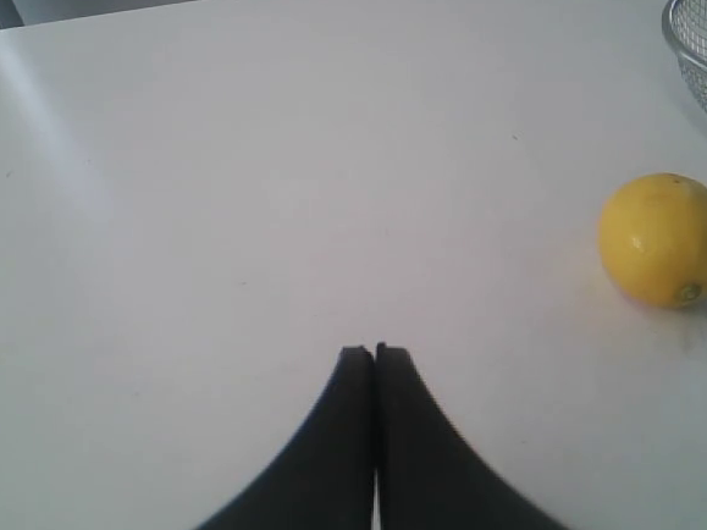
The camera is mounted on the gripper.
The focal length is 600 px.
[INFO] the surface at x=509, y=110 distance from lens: 418 millimetres.
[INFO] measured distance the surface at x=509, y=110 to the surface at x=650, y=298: 197 millimetres.
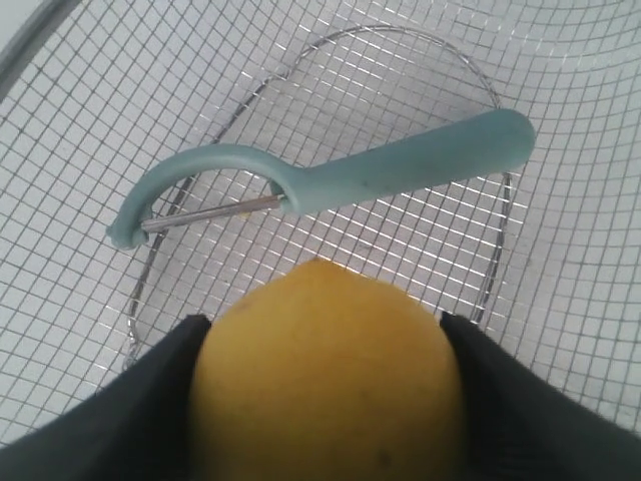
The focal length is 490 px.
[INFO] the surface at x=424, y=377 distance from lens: 89 millimetres.
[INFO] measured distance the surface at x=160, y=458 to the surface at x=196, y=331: 27 millimetres.
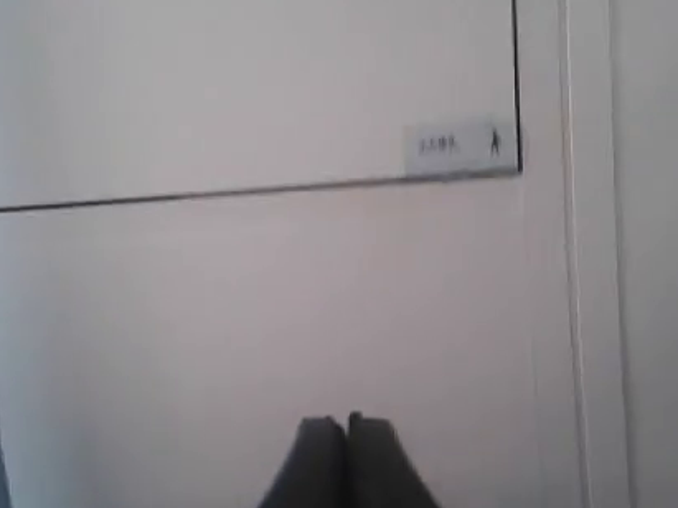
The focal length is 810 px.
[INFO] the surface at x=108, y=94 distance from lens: 975 millimetres.
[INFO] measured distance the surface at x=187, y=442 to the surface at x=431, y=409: 313 millimetres.
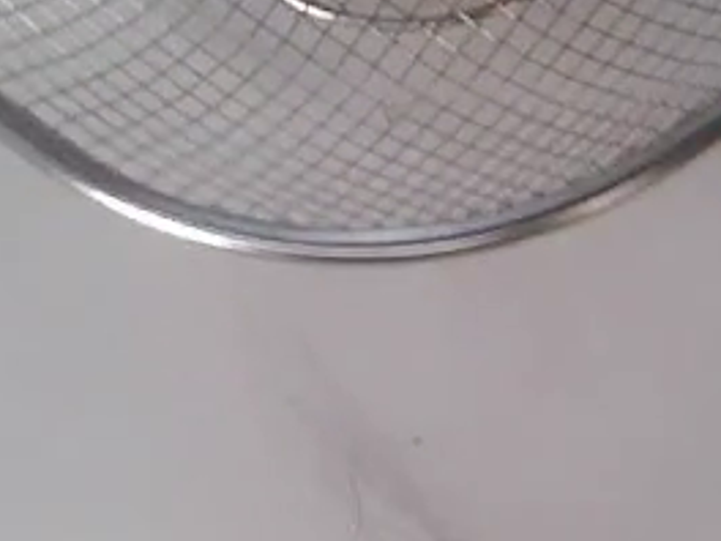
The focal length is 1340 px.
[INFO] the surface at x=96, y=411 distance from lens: 298 millimetres.
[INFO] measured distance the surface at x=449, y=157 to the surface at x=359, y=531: 83 millimetres.
